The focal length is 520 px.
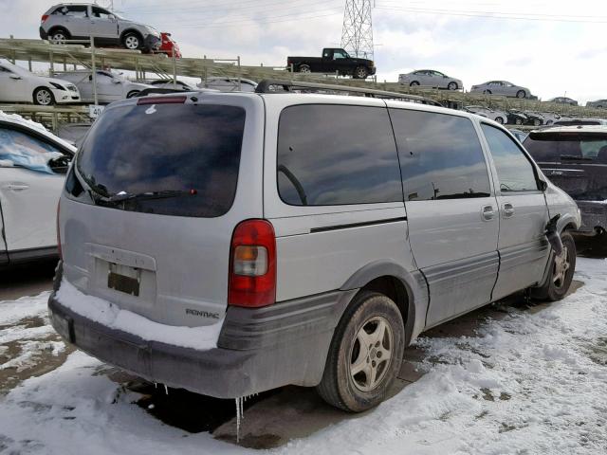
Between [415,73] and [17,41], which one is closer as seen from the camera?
[17,41]

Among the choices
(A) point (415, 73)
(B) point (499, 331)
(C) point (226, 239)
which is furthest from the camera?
(A) point (415, 73)

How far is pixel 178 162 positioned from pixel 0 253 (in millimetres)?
3382

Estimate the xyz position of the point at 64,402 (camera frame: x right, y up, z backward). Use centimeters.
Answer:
(-140, -102, -303)

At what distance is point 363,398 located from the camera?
9.61 feet

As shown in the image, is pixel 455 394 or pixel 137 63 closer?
pixel 455 394

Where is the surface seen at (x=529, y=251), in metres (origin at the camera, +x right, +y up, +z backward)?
(1.94, -0.21, -4.44)

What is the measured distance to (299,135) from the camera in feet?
8.58

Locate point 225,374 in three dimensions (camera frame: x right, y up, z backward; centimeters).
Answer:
(-34, -65, -228)

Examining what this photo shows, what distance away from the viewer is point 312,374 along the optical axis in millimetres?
2604

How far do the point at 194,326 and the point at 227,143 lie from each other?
0.87 m

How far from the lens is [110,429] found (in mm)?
2730

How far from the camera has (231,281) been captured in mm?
2322

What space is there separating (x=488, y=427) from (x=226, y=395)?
1.50m

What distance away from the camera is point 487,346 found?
4012mm

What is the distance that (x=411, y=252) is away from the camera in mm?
3109

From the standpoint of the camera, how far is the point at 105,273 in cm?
277

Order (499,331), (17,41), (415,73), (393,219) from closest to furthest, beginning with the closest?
(393,219)
(499,331)
(17,41)
(415,73)

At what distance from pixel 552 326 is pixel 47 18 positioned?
27512mm

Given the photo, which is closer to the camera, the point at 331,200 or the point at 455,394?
the point at 331,200

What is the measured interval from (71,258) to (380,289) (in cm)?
183

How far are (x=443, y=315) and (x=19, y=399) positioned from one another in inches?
106

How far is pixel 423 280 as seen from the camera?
3225mm
